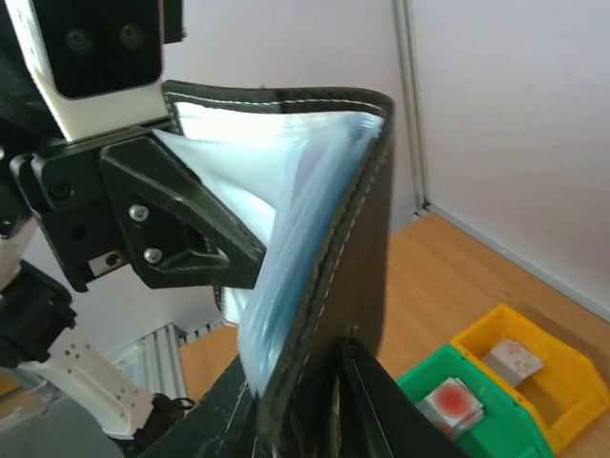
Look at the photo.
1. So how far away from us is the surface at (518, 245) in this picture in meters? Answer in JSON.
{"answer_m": 0.775}
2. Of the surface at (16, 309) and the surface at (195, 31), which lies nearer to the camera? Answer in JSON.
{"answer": "surface at (16, 309)"}
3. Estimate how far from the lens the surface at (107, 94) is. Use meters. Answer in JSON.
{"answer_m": 0.140}
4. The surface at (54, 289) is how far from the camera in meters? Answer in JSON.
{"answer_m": 0.441}
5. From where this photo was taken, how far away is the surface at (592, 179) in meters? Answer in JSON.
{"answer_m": 0.564}
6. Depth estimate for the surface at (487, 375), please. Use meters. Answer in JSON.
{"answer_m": 0.529}
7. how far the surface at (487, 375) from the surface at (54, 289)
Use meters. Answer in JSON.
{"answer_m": 0.581}
